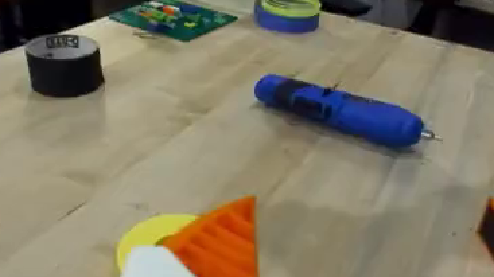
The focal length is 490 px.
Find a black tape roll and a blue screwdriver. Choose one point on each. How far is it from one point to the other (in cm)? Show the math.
Black tape roll: pixel (66, 65), depth ≈ 56.2 cm
Blue screwdriver: pixel (341, 110), depth ≈ 55.8 cm
Difference in the image plane ≈ 31.9 cm
Depth difference = 56.2 − 55.8 = 0.4 cm
Distance = √(difference in the image plane² + depth difference²) = √(31.9² + 0.4²) = 31.9 cm
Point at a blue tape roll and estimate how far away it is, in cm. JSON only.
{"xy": [290, 24], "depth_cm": 84.1}
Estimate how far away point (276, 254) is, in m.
0.402
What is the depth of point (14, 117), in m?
0.535
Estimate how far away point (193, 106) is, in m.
0.597
